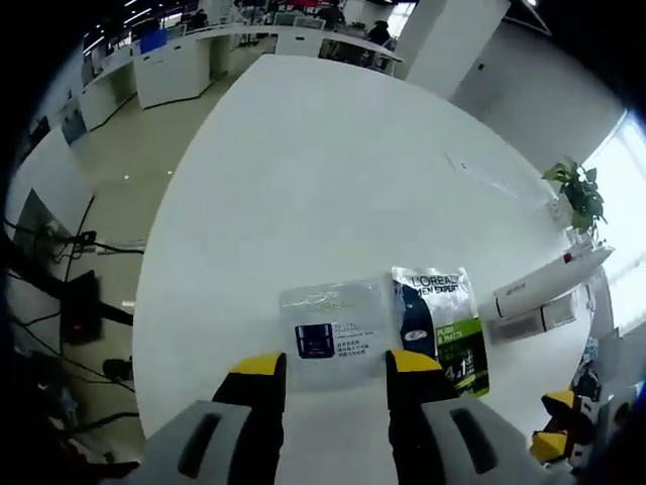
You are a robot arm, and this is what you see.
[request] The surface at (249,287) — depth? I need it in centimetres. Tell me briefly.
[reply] I'd estimate 16.2 cm.
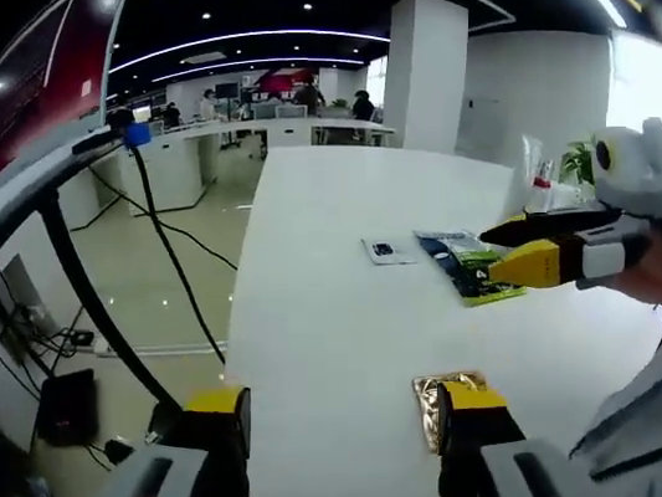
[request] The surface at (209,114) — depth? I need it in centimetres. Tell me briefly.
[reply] I'd estimate 425.2 cm.
